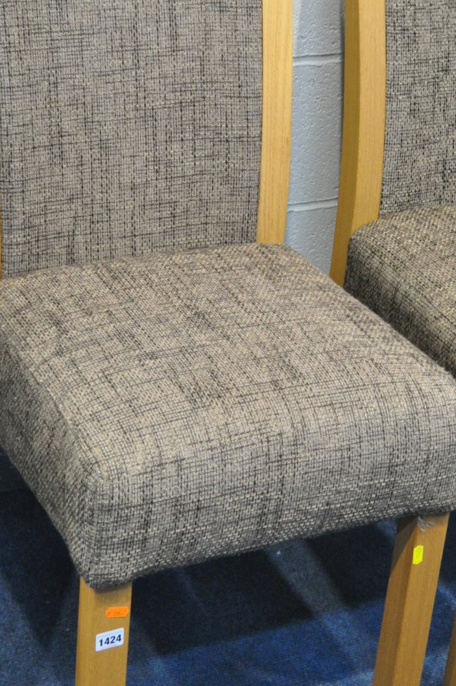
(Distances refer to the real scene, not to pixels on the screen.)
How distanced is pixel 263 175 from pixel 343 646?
0.57 m

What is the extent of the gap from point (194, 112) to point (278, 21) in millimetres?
142

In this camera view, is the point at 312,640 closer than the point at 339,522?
No

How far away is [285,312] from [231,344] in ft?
0.30

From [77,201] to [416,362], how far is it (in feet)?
1.35

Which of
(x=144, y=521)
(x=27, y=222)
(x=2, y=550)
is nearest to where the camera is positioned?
(x=144, y=521)

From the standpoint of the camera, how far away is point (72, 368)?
117cm

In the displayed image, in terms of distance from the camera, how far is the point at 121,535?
3.53ft

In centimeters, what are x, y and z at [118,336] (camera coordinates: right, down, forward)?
(-11, -1, 121)

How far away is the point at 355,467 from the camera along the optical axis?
1150 millimetres

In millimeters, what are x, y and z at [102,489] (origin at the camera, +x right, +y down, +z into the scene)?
(-106, 124, 1060)

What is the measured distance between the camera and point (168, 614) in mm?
1510

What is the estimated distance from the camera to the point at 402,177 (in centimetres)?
149

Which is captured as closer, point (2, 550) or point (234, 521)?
point (234, 521)

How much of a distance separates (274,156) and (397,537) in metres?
0.46

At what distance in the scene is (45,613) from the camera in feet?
4.91

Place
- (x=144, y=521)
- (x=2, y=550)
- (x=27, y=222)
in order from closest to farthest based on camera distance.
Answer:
(x=144, y=521) → (x=27, y=222) → (x=2, y=550)

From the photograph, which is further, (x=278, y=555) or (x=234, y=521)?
(x=278, y=555)

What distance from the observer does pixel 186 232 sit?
1415mm

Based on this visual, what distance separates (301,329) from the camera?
4.08 feet

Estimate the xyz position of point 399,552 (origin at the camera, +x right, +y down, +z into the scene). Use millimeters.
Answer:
(178, 217, 1279)

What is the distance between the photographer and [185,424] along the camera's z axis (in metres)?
1.10

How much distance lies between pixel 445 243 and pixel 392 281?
3.7 inches
